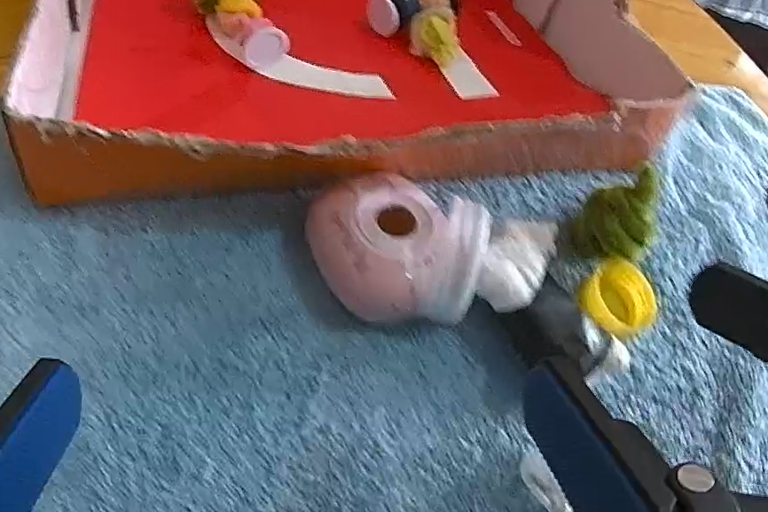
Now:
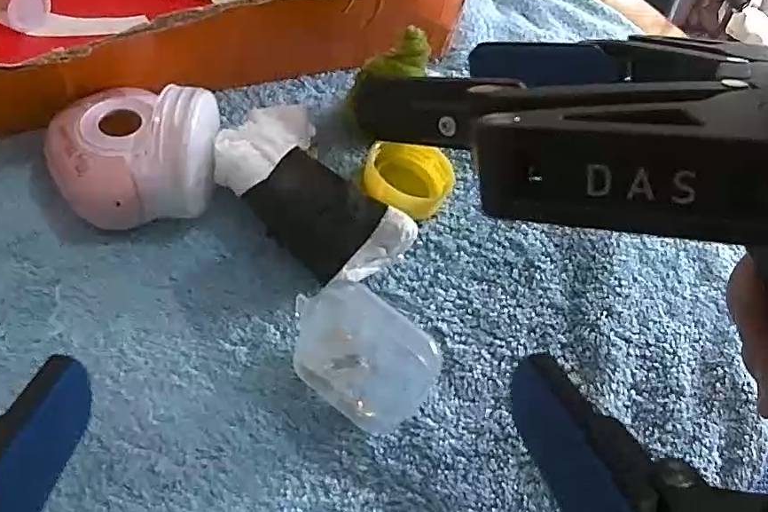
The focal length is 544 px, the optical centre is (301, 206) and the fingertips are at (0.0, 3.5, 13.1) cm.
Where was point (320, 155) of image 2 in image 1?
[545, 266]
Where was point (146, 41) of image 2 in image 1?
[438, 146]
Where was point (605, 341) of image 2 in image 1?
[736, 467]
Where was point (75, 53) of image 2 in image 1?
[370, 149]
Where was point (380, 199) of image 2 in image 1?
[601, 324]
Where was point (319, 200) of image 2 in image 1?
[566, 330]
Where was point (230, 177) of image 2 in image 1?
[493, 294]
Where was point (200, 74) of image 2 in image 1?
[445, 162]
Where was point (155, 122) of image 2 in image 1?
[442, 236]
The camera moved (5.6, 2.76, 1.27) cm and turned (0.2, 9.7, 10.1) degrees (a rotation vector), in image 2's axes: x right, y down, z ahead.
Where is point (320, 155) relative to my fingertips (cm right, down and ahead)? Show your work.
Same point in image 1: (545, 266)
Lens distortion: too large to triangulate
Depth by eye ≈ 19.2 cm
Right of the camera = (x - centre x) · depth / focal length = (320 - 301) · 19.2 / 544 = 0.7 cm
Down from the camera = (y - centre y) · depth / focal length = (155 - 206) · 19.2 / 544 = -1.8 cm
From the fingertips = (right, down, depth) - fingertips = (0.7, -1.8, 19.2) - (0.0, 3.5, 13.1) = (0.7, -5.3, 6.1) cm
Between the fingers? no
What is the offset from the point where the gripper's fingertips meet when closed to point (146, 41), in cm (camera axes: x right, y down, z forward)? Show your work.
Same point in image 1: (438, 146)
Lens distortion: small
Corrected for the turn = (438, 146) rotated by (-0.2, -9.7, -10.1) degrees = (332, 135)
Parallax in x = 332 - 146 = 186 px
Pixels from centre = 332 - 301 = 31 px
Depth = (focal length · move right - pixels from centre · move ahead) / parallax = (544 · 5.6 - 31 · 1.27) / 186 = (3046.4 - 39.37) / 186 = 3007.03 / 186 = 16.2 cm
Right of the camera ≈ -4.9 cm
Down from the camera ≈ -5.2 cm
From the fingertips = (right, down, depth) - fingertips = (-4.9, -5.2, 16.2) - (0.0, 3.5, 13.1) = (-4.9, -8.7, 3.1) cm
Between the fingers? no
